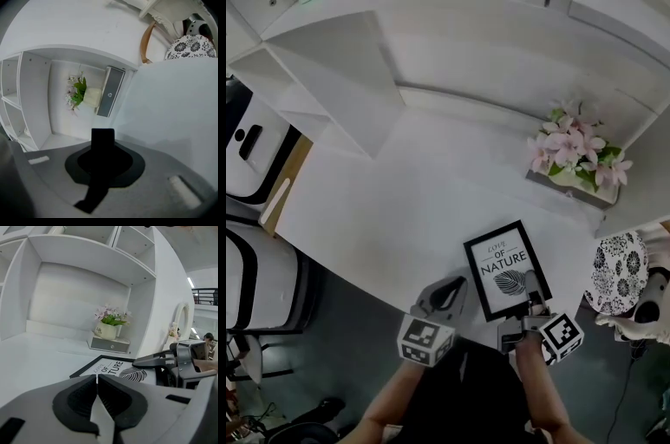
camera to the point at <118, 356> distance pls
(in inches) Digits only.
16.7
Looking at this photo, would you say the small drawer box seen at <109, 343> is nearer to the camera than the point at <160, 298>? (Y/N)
Y
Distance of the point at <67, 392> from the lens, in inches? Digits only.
2.1
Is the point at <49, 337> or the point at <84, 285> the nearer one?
point at <49, 337>
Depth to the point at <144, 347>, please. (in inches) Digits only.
30.4
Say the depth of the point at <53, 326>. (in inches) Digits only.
15.9
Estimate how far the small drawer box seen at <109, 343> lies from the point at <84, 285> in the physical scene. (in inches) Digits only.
16.1
